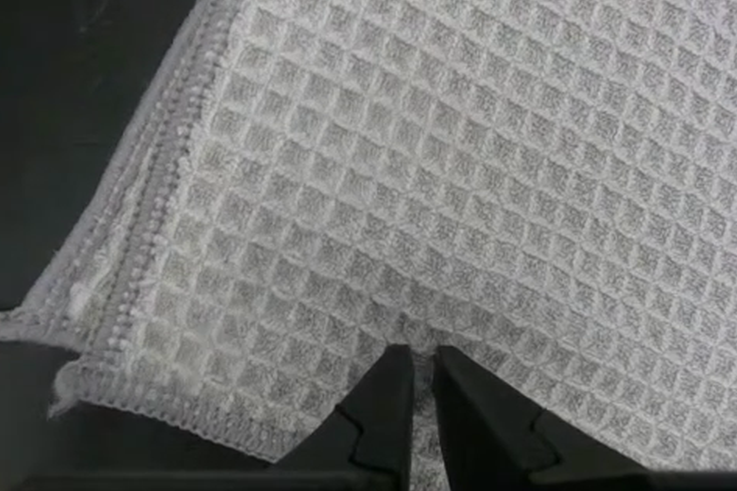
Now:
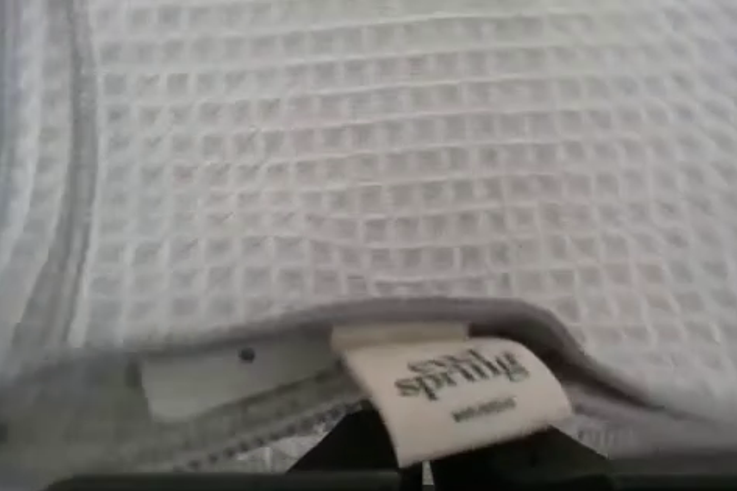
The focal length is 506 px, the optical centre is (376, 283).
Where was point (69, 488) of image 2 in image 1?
on the gripper
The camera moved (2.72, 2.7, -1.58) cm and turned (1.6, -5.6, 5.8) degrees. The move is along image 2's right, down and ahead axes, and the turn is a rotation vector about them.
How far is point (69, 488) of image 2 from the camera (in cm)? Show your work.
Match in image 1: it moves with the camera, so can't triangulate
Depth ~ 3.5 cm
